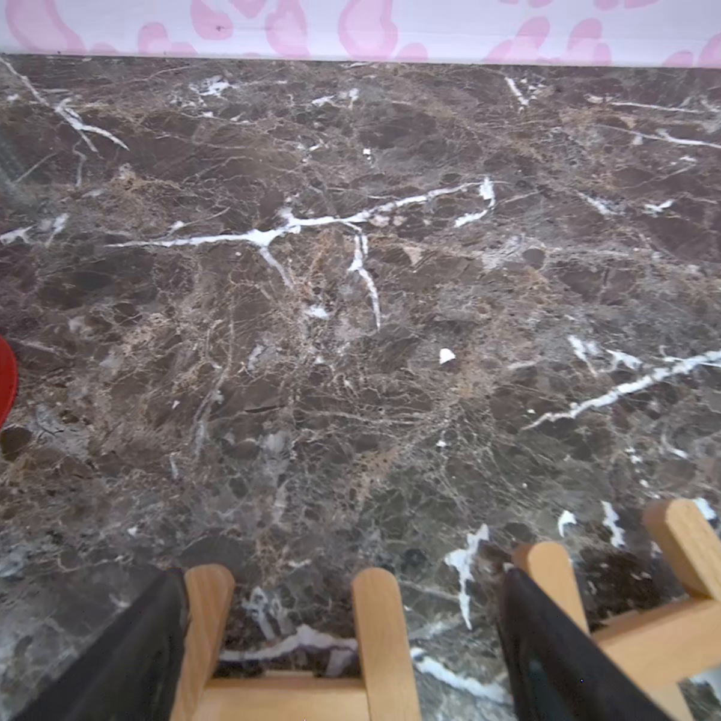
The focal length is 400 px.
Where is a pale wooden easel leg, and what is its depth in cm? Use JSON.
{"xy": [381, 624], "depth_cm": 15.3}
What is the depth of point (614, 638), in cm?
16.0
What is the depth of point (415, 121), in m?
0.338
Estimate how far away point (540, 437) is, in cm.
22.5
